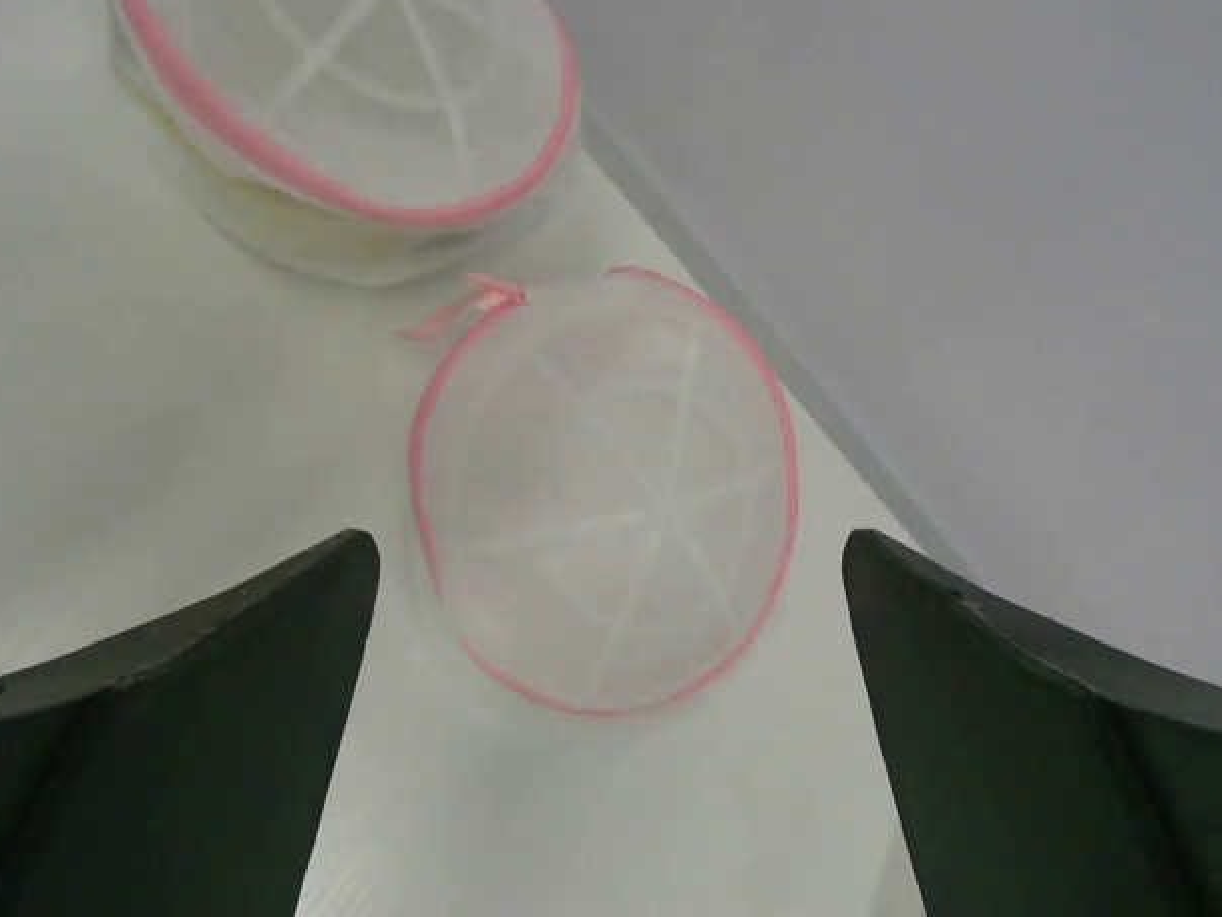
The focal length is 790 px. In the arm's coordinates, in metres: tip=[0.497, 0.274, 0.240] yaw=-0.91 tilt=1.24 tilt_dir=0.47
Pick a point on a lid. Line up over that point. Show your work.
Lid: pixel (394, 87)
Where the gripper would land: (372, 628)
Offset right in the image: about -0.034 m (measured in the arm's xy plane; from this camera angle, the point appears right of the landing spot)
Offset up in the image: about 0.167 m
Image right, in the arm's axes = (cos(yaw), sin(yaw)) = (cos(-0.91), sin(-0.91)) = (0.614, -0.790)
Image up, in the arm's axes = (-sin(yaw), cos(yaw)) = (0.790, 0.614)
Move = offset right * image right + offset up * image up = -0.034 * (0.614, -0.790) + 0.167 * (0.790, 0.614) = (0.111, 0.129) m
Target = tip + move = (0.497, 0.274) + (0.111, 0.129) = (0.608, 0.403) m
Distance to move = sqrt(0.111^2 + 0.129^2) = 0.170 m
Lined up to begin with (within 0.02 m)? 0.170 >= 0.02, so no
